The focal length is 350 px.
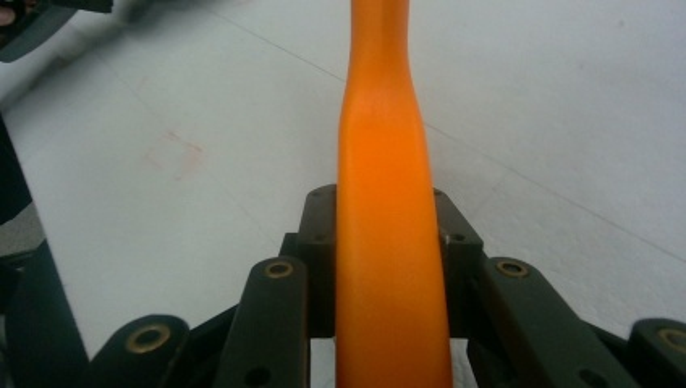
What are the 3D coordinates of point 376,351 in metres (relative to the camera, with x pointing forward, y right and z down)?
(0.067, 0.006, 0.030)

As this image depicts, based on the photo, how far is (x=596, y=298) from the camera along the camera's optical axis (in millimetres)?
119

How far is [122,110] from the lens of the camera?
0.886ft

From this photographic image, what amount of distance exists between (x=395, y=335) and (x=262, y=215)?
0.410 feet

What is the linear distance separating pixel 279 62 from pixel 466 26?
0.116m

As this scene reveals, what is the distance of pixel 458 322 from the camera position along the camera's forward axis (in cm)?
7.9

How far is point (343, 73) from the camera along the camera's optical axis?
20.4 centimetres

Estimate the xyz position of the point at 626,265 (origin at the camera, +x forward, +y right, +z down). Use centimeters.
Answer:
(12.0, 9.8, 2.5)

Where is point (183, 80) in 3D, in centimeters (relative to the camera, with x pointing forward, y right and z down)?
(25.9, -11.7, -8.4)

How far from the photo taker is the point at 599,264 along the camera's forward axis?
4.83 inches

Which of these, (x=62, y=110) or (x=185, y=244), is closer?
(x=185, y=244)

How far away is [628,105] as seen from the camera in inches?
5.58

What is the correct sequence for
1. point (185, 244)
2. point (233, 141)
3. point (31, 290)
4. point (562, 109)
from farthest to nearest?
point (31, 290)
point (233, 141)
point (185, 244)
point (562, 109)

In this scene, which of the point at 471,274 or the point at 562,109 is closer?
the point at 471,274

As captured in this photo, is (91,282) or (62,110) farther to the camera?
(62,110)

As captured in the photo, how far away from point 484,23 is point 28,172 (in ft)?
1.140

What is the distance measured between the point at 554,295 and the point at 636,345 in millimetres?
13

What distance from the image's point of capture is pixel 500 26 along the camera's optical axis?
180 millimetres

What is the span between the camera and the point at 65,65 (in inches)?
13.28

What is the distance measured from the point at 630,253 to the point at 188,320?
0.186 meters

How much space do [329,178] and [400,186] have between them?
97 mm

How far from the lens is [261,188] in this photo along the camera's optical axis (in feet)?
0.622

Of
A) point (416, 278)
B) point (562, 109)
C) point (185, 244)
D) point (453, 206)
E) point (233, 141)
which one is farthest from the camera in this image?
point (233, 141)
